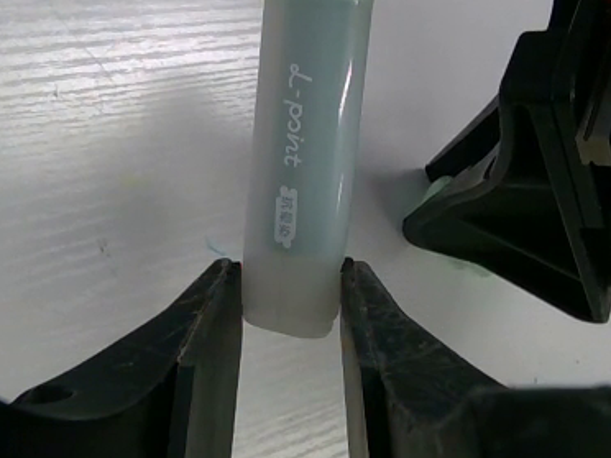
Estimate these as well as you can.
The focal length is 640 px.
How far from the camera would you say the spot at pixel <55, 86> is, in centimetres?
Approximately 19.5 centimetres.
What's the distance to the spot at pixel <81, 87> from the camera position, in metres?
Approximately 0.199 metres.
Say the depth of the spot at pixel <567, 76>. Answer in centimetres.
Approximately 13.2 centimetres.
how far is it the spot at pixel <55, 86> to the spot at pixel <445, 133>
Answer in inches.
Approximately 6.1 inches.
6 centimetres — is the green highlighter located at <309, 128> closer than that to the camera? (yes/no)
No.
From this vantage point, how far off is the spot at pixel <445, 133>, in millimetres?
Approximately 270 millimetres.
